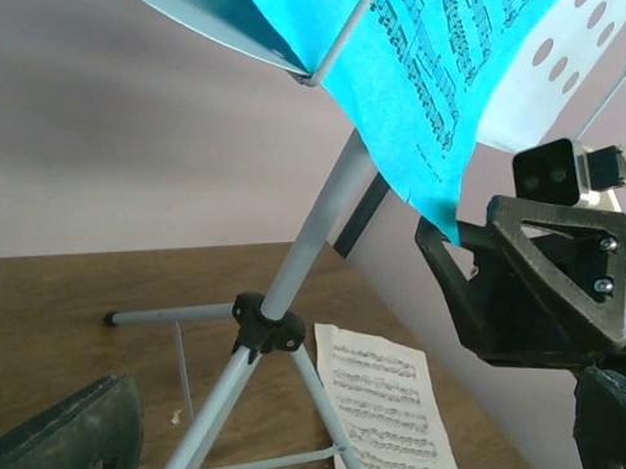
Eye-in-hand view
### Is the point at (315, 177) nearer the camera than the point at (97, 274) is? Yes or no?
No.

### distance from camera to the point at (536, 167) in centimetres? No need to be exact.
29 centimeters.

### Which is the more distant of the point at (7, 439) and the point at (300, 380)?
The point at (300, 380).

